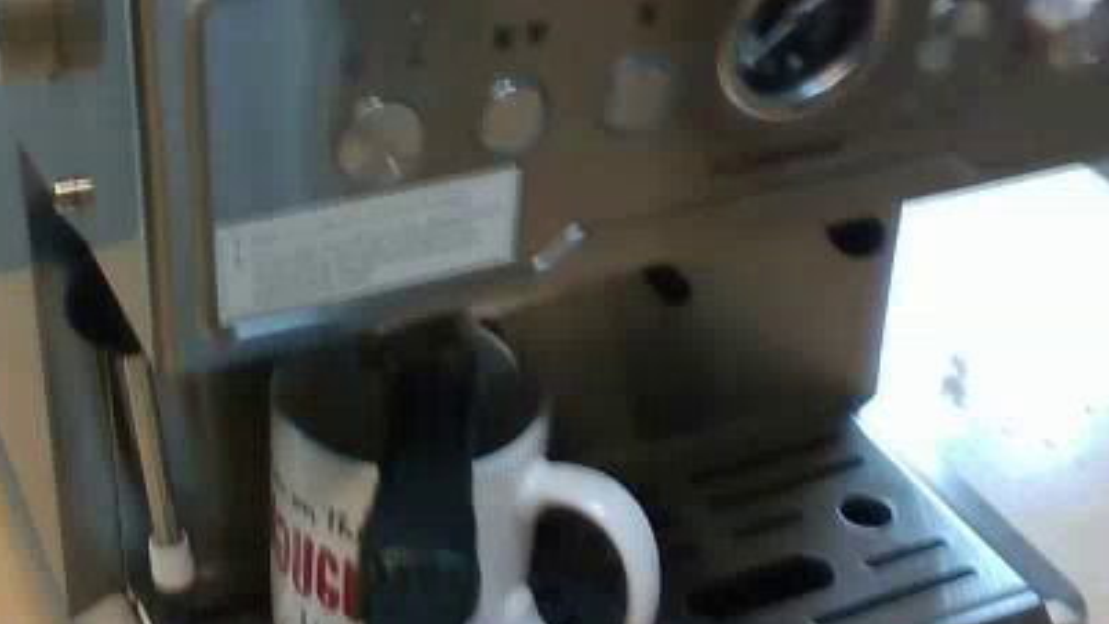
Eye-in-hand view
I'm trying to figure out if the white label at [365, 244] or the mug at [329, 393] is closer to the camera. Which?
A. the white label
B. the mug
A
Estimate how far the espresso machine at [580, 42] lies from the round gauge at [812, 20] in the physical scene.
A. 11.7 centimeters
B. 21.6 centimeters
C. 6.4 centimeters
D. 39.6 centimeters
C
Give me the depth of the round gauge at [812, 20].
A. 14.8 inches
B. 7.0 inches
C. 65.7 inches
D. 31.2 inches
A
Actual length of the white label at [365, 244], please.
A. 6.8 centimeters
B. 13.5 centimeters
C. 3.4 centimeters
A
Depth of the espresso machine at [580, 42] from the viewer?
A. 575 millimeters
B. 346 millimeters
B
